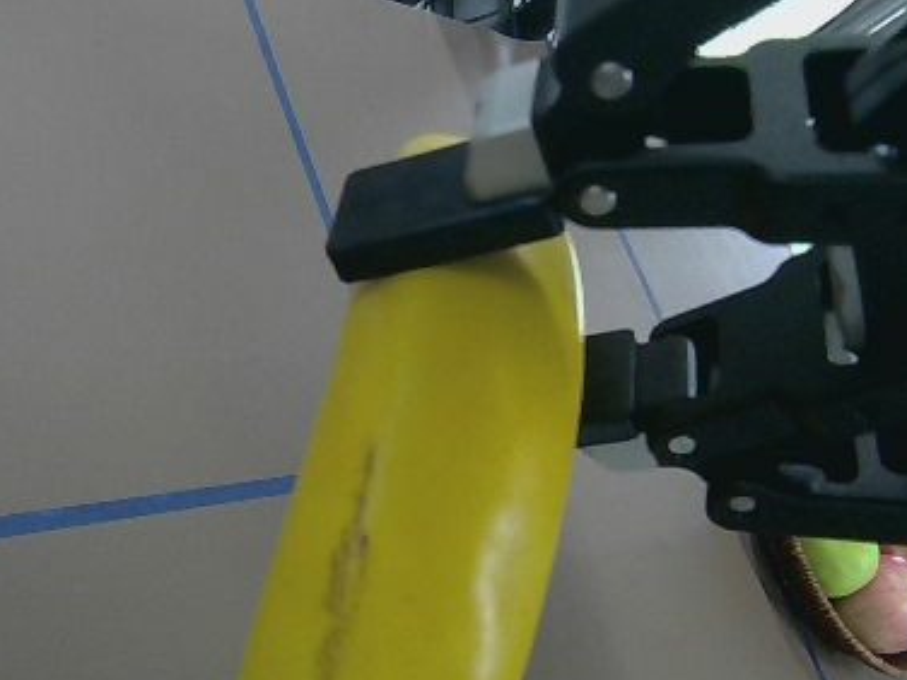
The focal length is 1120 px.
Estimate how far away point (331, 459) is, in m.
0.189
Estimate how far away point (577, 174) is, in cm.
17.7
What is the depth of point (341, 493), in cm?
18.4
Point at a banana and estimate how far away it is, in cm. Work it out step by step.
Location: (387, 649)
Edges: (266, 590), (521, 669)
Size in the image = √((521 − 266)² + (669 − 590)²) = 267 px
Actual size ≈ 4.3 cm
Distance from the camera = focal length × actual size ÷ size in the image = 1120 × 4.3 ÷ 267 = 18.0 cm
